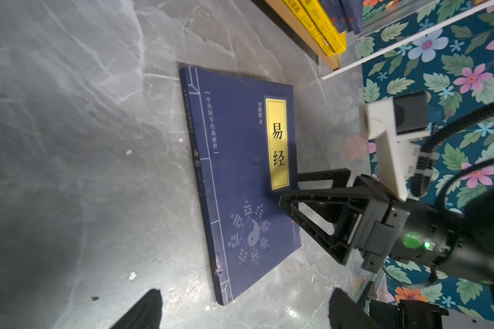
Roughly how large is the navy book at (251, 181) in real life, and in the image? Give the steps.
Actual span ≈ 19.1 cm
Endpoints: (235, 75), (266, 272)
Span in pixels = √((266 − 235)² + (272 − 75)²) = 199 px
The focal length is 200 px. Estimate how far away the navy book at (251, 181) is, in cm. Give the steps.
Distance from the camera = focal length × actual span / span in pixels = 200 × 19.1 / 199 = 19.2 cm
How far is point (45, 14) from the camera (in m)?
0.107
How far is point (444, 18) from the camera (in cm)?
59.4
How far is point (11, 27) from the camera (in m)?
0.097
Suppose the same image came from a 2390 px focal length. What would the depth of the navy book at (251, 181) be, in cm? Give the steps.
Distance from the camera = focal length × actual span / span in pixels = 2390 × 19.1 / 199 = 229.4 cm
